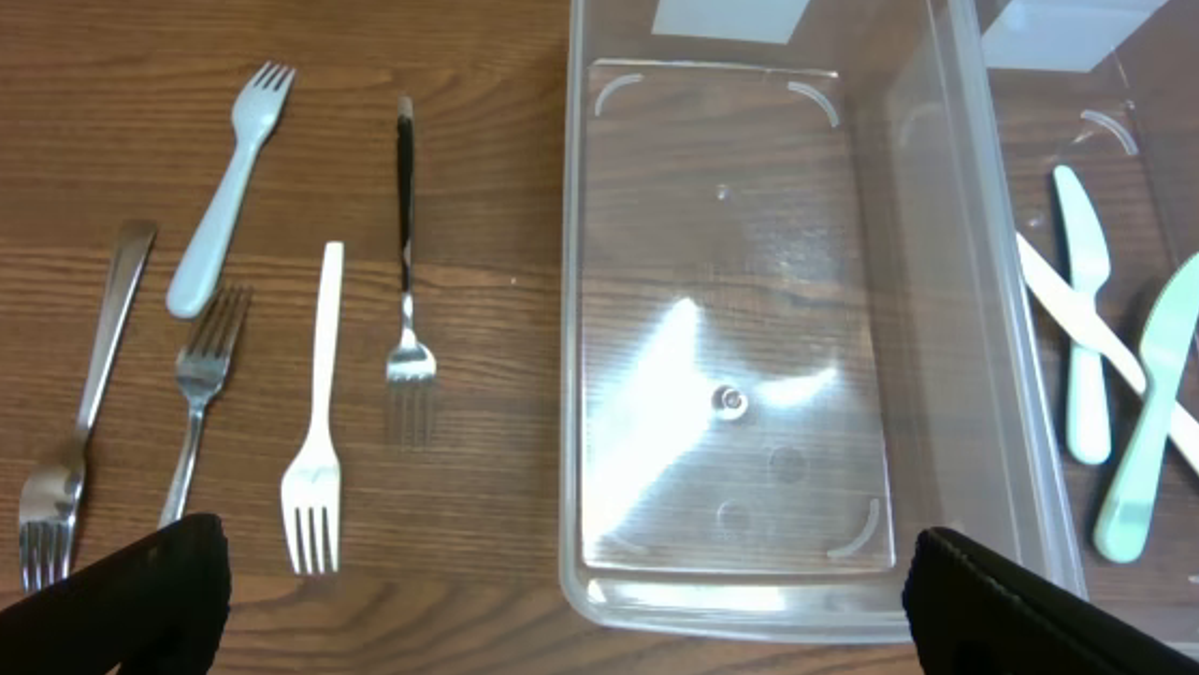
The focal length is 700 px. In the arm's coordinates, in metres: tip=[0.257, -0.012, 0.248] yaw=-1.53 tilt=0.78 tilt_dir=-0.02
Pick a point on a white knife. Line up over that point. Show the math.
White knife: pixel (1131, 497)
Where the gripper would land: (535, 537)
Offset right in the picture ≈ 0.297 m
Offset up in the picture ≈ 0.022 m
Picture right, in the arm's axes = (cos(yaw), sin(yaw)) = (cos(-1.53), sin(-1.53)) = (0.041, -0.999)
Picture up, in the arm's axes = (-sin(yaw), cos(yaw)) = (0.999, 0.041)
Move = offset right × picture right + offset up × picture up = 0.297 × (0.041, -0.999) + 0.022 × (0.999, 0.041) = (0.034, -0.296) m
Goal = tip + move = (0.257, -0.012) + (0.034, -0.296) = (0.291, -0.308) m
Length of the move = √(0.034² + (-0.296)²) = 0.298 m
Already lined up (within 0.02 m)? 0.298 ≥ 0.02, so no
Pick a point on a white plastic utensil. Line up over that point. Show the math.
White plastic utensil: pixel (261, 97)
Where the gripper would land: (535, 537)
Offset right in the picture ≈ -0.163 m
Offset up in the picture ≈ 0.235 m
Picture right, in the arm's axes = (cos(yaw), sin(yaw)) = (cos(-1.53), sin(-1.53)) = (0.041, -0.999)
Picture up, in the arm's axes = (-sin(yaw), cos(yaw)) = (0.999, 0.041)
Move = offset right × picture right + offset up × picture up = -0.163 × (0.041, -0.999) + 0.235 × (0.999, 0.041) = (0.228, 0.172) m
Goal = tip + move = (0.257, -0.012) + (0.228, 0.172) = (0.485, 0.160) m
Length of the move = √(0.228² + 0.172²) = 0.286 m
Already lined up (within 0.02 m)? 0.286 ≥ 0.02, so no
